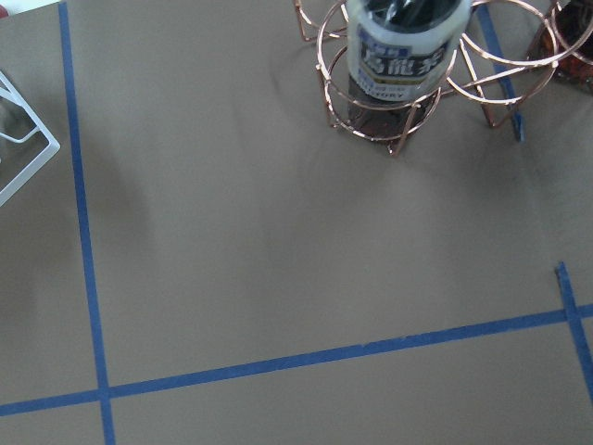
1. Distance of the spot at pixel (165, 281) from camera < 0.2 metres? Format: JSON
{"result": false}
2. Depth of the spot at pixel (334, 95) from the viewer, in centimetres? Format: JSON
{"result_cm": 39.2}
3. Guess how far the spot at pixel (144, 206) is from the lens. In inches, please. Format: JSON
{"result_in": 16.2}
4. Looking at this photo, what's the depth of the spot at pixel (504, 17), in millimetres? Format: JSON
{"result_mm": 376}
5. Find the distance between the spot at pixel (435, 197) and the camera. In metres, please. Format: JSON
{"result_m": 0.373}
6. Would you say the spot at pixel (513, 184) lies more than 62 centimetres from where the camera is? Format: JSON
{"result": false}
